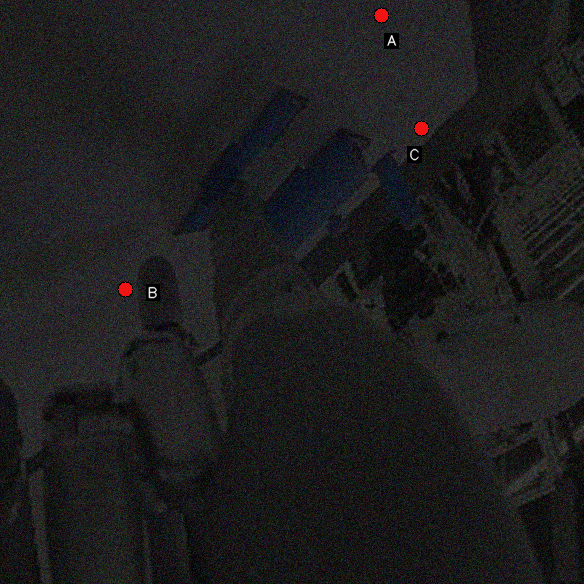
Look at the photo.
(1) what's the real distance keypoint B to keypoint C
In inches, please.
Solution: 9.0 inches.
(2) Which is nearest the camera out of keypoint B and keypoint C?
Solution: Keypoint B.
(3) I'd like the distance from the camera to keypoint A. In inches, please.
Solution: 4.9 inches.
